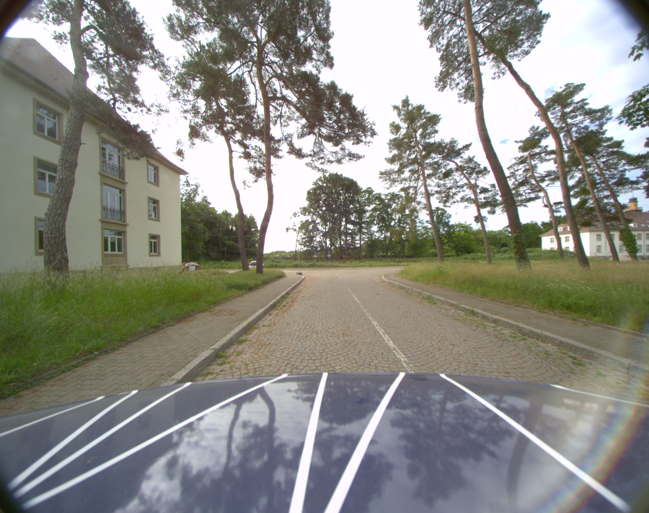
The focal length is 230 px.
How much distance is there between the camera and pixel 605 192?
117 ft

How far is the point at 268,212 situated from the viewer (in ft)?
53.4

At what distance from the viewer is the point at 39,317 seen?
3.82m

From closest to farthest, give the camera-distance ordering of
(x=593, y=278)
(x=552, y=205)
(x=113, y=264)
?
1. (x=593, y=278)
2. (x=113, y=264)
3. (x=552, y=205)

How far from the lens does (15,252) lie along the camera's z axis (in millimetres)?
12353

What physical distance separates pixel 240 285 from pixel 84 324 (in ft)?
21.1

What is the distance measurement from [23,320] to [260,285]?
872cm

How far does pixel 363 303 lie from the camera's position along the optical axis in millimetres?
8631

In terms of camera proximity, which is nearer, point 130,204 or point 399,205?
point 130,204

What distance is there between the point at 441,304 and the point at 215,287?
8.87 metres

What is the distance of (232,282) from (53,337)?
772 cm

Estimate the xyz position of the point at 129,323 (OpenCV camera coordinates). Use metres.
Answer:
(-4.06, 1.33, 4.72)

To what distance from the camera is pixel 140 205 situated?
20.7 metres

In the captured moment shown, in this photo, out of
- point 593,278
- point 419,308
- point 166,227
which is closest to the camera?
point 419,308

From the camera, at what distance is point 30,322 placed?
3379mm

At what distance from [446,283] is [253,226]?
210ft

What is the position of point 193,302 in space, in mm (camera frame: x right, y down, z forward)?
(-4132, 1350, 7142)

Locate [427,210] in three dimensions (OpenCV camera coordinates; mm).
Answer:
(13956, -6698, 31392)

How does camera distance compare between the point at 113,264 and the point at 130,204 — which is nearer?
the point at 113,264

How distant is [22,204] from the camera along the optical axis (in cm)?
1265

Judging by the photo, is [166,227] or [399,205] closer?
[166,227]

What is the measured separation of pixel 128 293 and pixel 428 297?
9519 millimetres

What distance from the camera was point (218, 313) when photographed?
6894 millimetres
